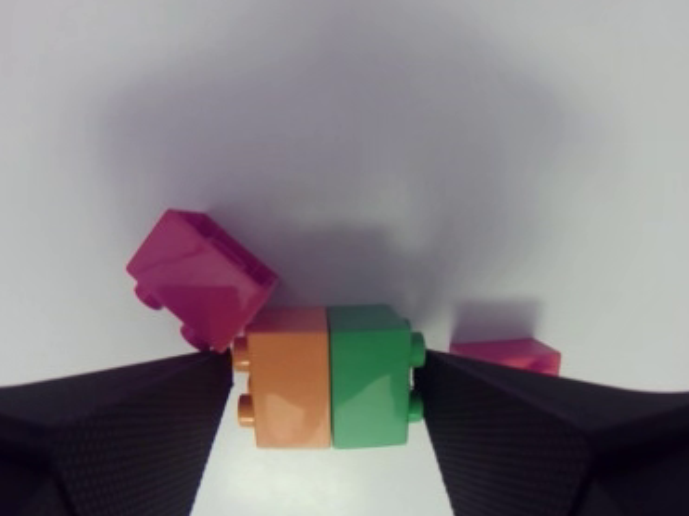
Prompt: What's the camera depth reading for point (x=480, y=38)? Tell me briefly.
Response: The depth is 124 mm.

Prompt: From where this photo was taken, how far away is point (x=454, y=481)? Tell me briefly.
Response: Around 86 mm.

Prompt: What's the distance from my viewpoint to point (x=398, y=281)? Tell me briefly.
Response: Maybe 128 mm.

